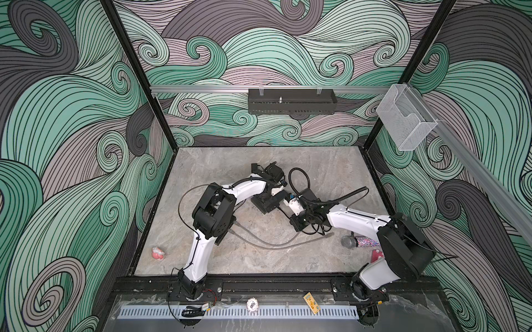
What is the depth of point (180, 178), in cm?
109.4
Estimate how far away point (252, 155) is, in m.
1.209
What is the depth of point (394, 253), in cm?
44.6
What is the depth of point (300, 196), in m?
0.719
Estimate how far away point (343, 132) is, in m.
1.228
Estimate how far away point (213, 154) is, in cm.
122.0
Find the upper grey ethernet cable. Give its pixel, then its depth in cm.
(255, 235), 88.6 cm
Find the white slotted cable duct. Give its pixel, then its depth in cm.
(256, 312), 70.6 cm
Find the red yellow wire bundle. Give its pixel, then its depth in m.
(215, 299), 0.720 m
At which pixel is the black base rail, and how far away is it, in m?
(212, 288), 0.754 m
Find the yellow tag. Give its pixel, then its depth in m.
(315, 307), 0.701 m
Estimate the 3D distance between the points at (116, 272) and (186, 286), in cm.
34.7
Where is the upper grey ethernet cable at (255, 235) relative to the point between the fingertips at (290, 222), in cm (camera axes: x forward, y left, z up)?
-1.3, 15.9, -5.6
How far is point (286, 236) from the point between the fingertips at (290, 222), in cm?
6.6
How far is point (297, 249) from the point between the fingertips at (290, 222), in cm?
11.5
